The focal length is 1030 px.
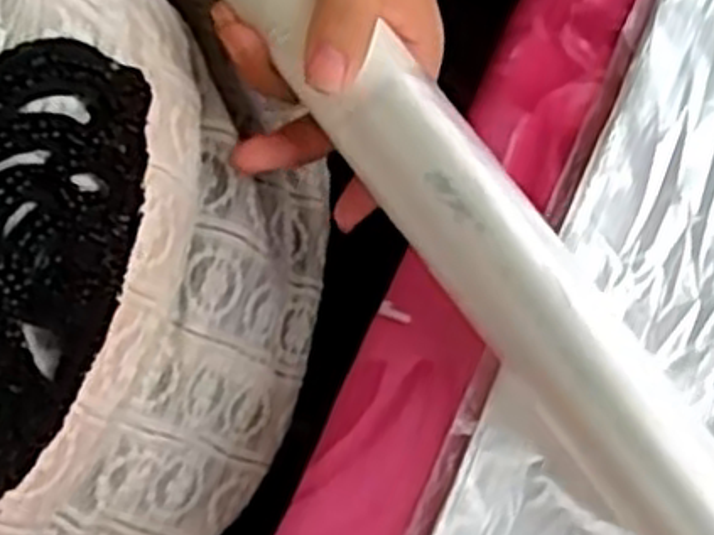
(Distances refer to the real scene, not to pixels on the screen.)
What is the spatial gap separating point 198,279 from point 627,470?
6.52 inches

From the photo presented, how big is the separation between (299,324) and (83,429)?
0.114m

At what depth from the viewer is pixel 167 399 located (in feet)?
1.232

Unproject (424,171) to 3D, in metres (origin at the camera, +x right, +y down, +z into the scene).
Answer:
(0.023, -0.030, 0.331)

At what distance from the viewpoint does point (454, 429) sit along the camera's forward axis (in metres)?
0.356

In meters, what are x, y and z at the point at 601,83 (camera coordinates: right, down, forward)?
(0.092, -0.068, 0.377)

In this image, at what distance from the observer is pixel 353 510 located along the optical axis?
0.359 m

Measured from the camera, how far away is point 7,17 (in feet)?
0.768

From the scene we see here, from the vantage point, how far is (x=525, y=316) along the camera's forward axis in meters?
0.324

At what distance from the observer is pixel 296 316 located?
0.430m

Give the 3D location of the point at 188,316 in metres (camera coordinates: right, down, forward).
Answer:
(-0.057, 0.018, 0.380)

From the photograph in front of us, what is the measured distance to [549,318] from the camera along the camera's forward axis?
321 millimetres

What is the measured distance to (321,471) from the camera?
0.369 metres

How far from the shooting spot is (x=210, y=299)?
38.4cm
